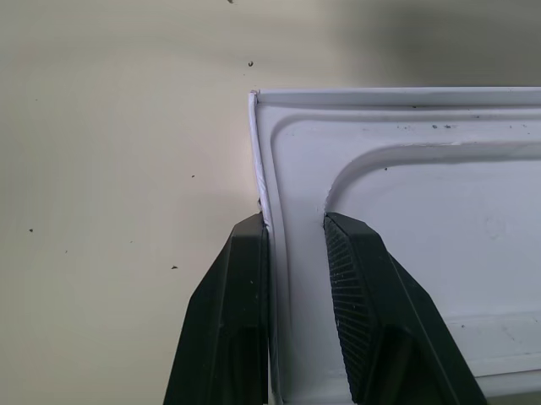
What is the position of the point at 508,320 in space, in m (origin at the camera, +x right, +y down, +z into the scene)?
(0.071, 0.035, 0.097)

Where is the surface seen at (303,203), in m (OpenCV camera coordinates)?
(0.011, 0.001, 0.100)

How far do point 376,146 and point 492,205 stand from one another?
4.6cm

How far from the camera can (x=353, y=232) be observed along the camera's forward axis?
7.7 centimetres

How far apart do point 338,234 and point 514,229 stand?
0.074 meters

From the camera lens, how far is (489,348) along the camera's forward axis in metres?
0.092

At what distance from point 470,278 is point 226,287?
81mm

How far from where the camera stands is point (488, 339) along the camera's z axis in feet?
0.306

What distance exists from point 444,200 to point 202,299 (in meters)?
0.089

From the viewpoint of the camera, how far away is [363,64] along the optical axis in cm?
14.1

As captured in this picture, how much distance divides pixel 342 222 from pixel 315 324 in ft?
0.091

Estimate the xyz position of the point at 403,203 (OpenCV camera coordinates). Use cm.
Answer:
(4.6, 0.1, 11.1)

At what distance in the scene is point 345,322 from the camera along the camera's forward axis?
2.84 inches

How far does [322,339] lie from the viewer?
0.280 ft

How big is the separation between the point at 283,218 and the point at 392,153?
4.7 cm

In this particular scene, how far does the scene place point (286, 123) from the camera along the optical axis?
11.0 cm

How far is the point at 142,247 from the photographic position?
0.354ft

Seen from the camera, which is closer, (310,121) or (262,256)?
(262,256)

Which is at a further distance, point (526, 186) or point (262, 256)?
point (526, 186)

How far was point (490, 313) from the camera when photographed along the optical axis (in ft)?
0.322
